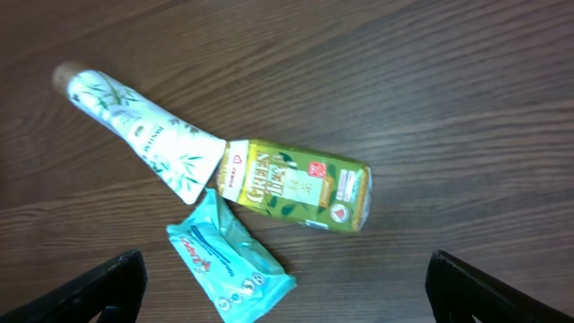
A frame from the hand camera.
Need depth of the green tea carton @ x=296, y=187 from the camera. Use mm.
Around 249 millimeters.
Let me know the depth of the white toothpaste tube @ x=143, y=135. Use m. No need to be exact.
Around 0.30 meters.
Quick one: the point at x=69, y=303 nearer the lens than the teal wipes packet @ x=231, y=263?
Yes.
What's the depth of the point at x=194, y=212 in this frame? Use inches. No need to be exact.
Around 11 inches.
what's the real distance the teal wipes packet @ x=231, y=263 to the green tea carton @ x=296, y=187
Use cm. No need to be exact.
Around 9 centimeters.
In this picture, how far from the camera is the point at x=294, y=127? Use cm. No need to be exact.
Around 29 centimeters.
